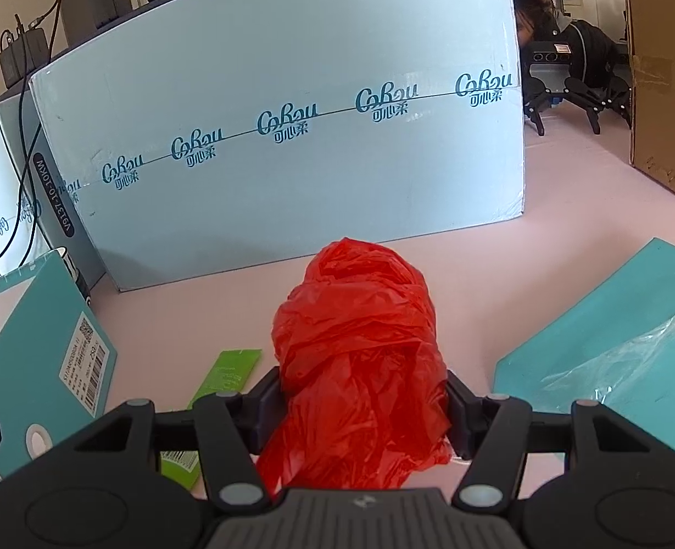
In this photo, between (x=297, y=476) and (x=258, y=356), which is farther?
(x=258, y=356)

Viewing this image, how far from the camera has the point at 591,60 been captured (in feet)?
1.86

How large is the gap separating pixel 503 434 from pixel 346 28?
0.999ft

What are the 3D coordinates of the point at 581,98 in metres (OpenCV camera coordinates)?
(0.410, -0.303, 0.559)

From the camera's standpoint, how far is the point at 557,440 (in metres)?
0.08

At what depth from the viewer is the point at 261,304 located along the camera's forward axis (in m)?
0.35

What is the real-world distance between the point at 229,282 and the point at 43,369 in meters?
0.21

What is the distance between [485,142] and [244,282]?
0.26m

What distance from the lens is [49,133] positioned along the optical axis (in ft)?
1.04

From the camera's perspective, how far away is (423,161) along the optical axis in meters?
0.34

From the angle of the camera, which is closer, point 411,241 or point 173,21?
point 173,21

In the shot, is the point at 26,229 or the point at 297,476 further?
the point at 26,229

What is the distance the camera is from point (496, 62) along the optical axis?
288 mm

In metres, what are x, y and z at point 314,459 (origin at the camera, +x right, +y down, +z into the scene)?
(-0.006, 0.048, 0.099)

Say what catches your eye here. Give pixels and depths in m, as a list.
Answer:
- red bag [357, 353]: 0.112 m

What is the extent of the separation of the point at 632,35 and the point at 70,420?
667 millimetres

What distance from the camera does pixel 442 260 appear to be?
1.124ft

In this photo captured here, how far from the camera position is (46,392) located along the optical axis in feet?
0.68
